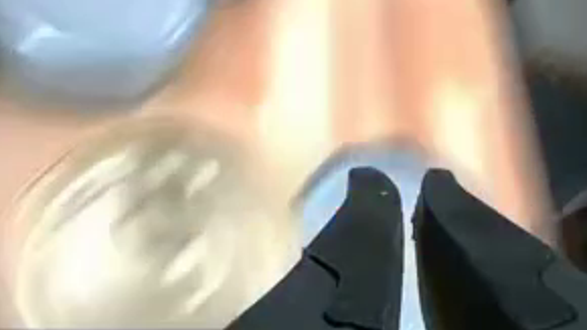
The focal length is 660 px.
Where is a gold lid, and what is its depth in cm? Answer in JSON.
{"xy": [144, 235], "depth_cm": 18.5}
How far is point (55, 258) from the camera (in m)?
0.17
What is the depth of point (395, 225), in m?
0.08
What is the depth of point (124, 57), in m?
0.22
